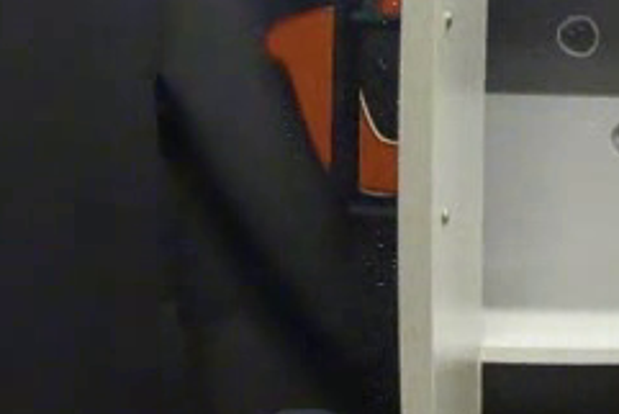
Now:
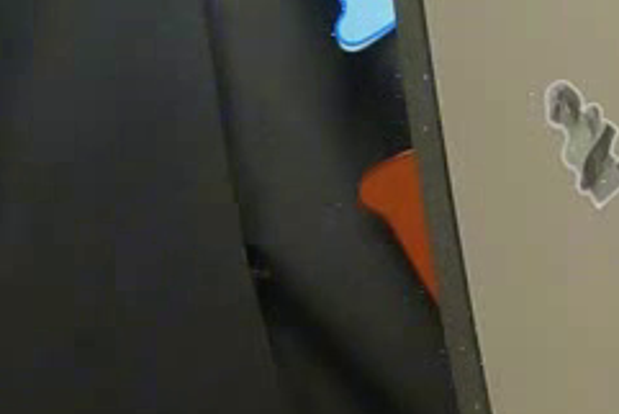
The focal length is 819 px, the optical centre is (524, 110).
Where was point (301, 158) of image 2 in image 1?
[217, 0]
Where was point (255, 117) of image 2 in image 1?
out of view
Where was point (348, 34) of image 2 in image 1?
out of view
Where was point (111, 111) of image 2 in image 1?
out of view
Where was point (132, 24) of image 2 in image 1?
out of view
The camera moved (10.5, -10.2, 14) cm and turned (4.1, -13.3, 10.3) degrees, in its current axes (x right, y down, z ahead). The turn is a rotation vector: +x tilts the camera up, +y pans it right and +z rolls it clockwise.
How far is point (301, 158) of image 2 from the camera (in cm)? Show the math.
Same point in image 1: (217, 0)
Lens distortion: too large to triangulate
Depth ≈ 106.0 cm
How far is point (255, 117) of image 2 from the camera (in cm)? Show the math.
Same point in image 1: out of view, so can't triangulate
Depth ≈ 107.2 cm
